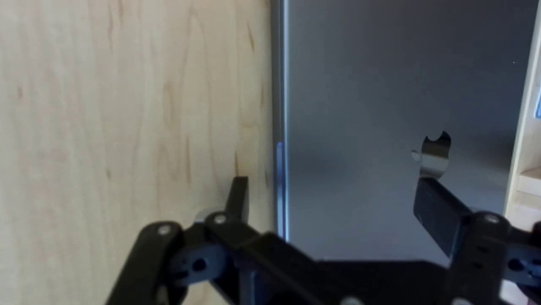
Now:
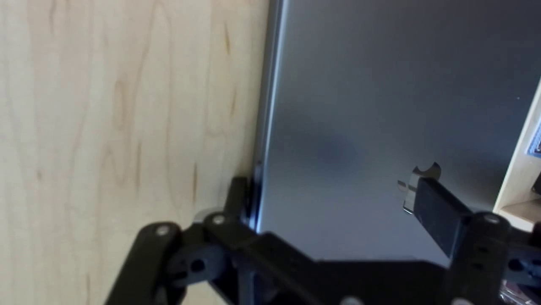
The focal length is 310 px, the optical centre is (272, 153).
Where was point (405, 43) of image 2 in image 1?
[405, 25]
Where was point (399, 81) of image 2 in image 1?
[405, 60]
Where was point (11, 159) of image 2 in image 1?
[85, 161]
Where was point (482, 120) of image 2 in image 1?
[487, 89]
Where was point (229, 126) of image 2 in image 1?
[261, 116]
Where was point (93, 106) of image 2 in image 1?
[147, 109]
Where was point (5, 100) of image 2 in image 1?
[78, 109]
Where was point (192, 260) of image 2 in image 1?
on the gripper
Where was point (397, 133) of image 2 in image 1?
[410, 109]
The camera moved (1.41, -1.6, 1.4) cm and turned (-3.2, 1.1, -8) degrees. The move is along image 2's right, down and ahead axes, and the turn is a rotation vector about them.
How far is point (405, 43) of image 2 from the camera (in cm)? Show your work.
Match in image 1: (405, 25)
Lens distortion: small
Corrected for the turn = (405, 25) rotated by (3.2, -1.1, 8) degrees = (419, 25)
Shift in y = 25 - 43 = -18 px
Pixels from centre = 25 - 153 = -128 px
Depth = (focal length · move down - pixels from centre · move ahead) / shift = (310 · (-1.6) - (-128) · 1.4) / (-18) = (-496 - (-179.2)) / (-18) = -316.8 / (-18) = 17.6 cm
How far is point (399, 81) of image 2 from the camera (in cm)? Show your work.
Match in image 1: (405, 60)
Lens distortion: small
Corrected for the turn = (405, 60) rotated by (3.2, -1.1, 8) degrees = (413, 61)
Shift in y = 61 - 81 = -20 px
Pixels from centre = 61 - 153 = -92 px
Depth = (focal length · move down - pixels from centre · move ahead) / shift = (310 · (-1.6) - (-92) · 1.4) / (-20) = (-496 - (-128.8)) / (-20) = -367.2 / (-20) = 18.4 cm
